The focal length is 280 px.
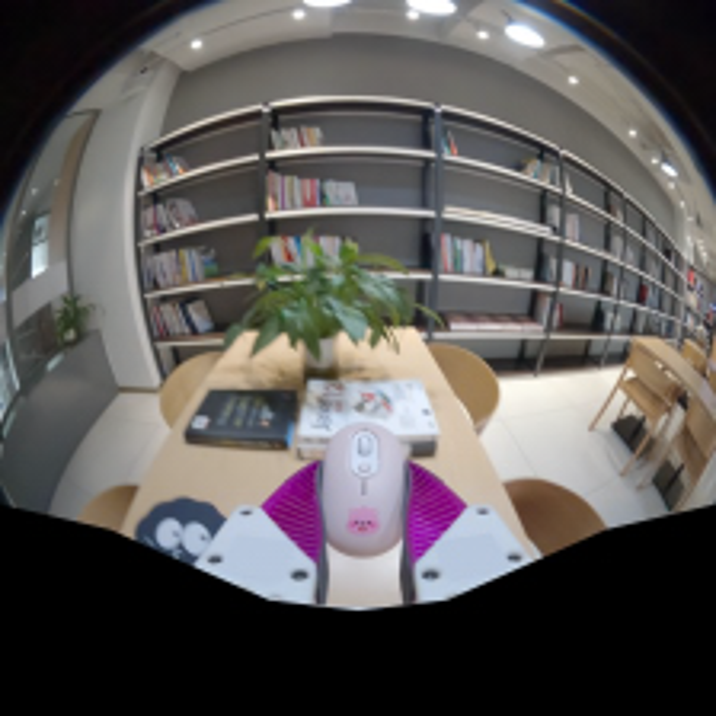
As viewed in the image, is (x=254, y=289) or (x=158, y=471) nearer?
(x=158, y=471)

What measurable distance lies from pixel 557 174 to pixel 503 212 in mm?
707

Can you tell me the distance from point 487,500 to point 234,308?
2220 millimetres

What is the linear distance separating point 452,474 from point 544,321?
2203 mm

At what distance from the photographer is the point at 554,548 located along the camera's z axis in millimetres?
365

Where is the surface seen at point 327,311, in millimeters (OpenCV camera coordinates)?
(-61, -90, 548)

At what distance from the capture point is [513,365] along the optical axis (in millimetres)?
2326

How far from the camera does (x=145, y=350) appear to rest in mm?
1810

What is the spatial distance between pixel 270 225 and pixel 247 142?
75.5cm

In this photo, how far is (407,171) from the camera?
168.7 cm

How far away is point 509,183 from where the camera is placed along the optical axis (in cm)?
169.3

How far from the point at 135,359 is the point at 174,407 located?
1719 mm

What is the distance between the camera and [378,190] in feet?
5.745

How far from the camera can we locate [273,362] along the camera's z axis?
85.7 centimetres

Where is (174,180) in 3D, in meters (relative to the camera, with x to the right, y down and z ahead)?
(-1.317, -1.260, 1.337)

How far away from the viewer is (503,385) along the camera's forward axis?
2.116m

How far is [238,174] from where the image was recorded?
159.7 centimetres

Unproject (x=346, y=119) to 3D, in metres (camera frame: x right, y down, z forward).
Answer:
(-0.085, -1.714, 1.459)

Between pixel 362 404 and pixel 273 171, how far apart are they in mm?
1833

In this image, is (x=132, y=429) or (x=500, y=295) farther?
(x=500, y=295)

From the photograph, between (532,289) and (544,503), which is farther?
(532,289)

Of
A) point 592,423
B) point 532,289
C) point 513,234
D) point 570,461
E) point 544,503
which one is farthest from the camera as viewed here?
point 532,289

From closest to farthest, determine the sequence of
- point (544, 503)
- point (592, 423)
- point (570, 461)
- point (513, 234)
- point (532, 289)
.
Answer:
point (544, 503), point (570, 461), point (592, 423), point (513, 234), point (532, 289)
